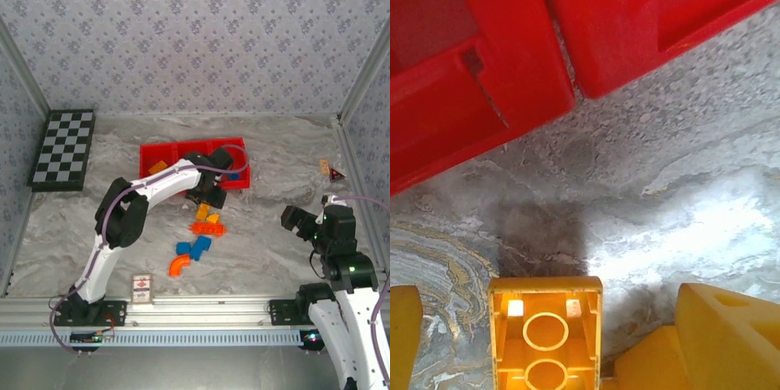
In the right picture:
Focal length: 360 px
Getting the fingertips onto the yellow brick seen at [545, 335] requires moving 0.0 cm left, 1.7 cm down and 0.5 cm forward.
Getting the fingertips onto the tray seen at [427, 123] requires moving 2.3 cm left, 5.0 cm up and 0.3 cm back.
